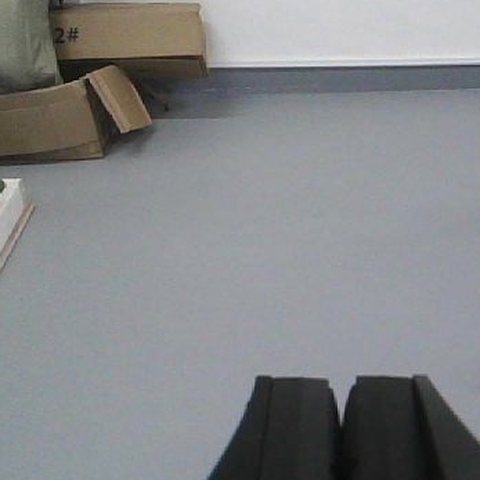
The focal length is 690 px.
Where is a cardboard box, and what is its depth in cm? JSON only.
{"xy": [152, 39], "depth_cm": 232.5}
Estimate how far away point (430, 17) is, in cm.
266.3
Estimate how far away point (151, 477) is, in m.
1.204
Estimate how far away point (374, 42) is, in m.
2.704
